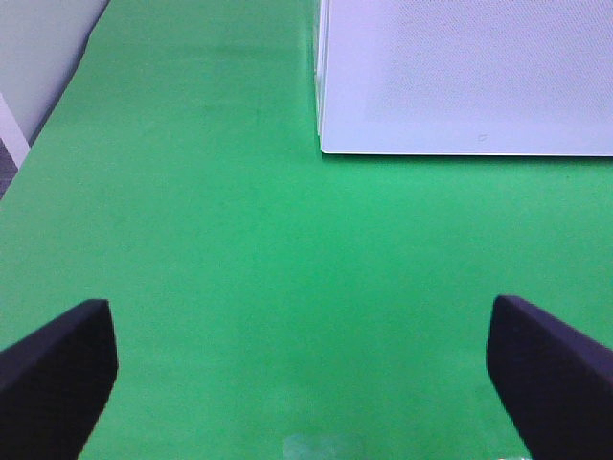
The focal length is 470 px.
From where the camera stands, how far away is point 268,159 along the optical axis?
20.53 inches

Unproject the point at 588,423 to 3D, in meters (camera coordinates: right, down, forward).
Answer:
(0.050, 0.038, 0.084)

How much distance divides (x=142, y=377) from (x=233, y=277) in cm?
10.7

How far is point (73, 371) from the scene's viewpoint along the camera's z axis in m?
0.10

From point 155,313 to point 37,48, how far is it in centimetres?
42.2

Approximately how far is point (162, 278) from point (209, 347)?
0.08 meters

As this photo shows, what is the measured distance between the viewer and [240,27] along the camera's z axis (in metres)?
0.72

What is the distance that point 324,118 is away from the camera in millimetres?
475

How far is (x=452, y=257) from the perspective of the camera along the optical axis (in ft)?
1.41

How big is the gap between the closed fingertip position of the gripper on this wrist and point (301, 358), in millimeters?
263

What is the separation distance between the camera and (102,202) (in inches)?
18.99

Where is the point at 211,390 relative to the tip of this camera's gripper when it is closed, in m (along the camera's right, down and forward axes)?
(-0.070, 0.104, 0.234)

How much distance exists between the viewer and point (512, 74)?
1.457 feet

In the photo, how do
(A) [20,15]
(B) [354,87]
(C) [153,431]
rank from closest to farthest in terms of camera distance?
1. (C) [153,431]
2. (B) [354,87]
3. (A) [20,15]

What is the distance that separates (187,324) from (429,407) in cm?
19.9

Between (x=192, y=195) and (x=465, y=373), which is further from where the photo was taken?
(x=192, y=195)

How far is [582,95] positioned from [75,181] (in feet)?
1.70

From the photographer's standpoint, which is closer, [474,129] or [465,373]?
[465,373]

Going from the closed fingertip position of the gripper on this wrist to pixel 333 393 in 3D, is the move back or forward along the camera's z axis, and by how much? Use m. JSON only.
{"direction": "forward", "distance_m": 0.231}

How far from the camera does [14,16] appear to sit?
567 mm

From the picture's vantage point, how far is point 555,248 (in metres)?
0.43

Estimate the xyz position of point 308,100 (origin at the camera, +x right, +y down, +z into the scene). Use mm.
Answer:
(5, -137, 593)

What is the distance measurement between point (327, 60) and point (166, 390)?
307 millimetres

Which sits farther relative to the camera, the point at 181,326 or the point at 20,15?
the point at 20,15

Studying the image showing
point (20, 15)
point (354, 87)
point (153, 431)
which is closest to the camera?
point (153, 431)

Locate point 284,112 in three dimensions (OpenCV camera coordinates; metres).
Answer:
(-0.024, -0.118, 0.576)

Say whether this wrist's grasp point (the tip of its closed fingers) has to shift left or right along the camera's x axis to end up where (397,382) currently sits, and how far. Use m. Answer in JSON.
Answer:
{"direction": "right", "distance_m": 0.069}
